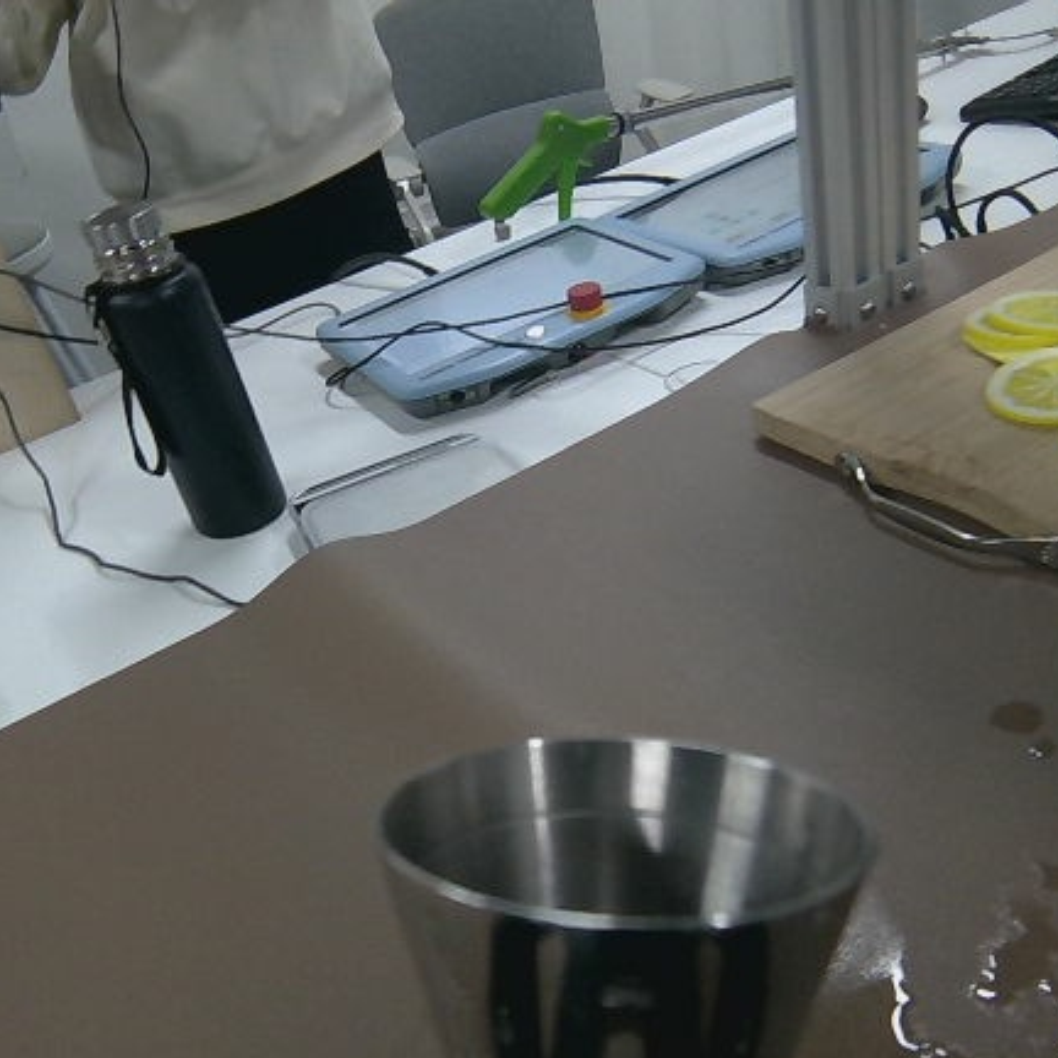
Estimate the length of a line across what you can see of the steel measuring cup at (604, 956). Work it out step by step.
True span ~ 6.6 cm
Endpoints: (412, 956), (831, 956)
Span in the image = 831 - 412 = 419 px
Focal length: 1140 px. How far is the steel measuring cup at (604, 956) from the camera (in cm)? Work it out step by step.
Distance = focal length * true span / span in the image = 1140 * 6.6 / 419 = 18.0 cm
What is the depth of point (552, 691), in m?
0.443
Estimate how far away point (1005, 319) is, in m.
0.553
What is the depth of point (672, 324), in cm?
95.5
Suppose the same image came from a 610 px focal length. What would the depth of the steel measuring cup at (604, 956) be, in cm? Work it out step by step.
Distance = focal length * true span / span in the image = 610 * 6.6 / 419 = 9.6 cm
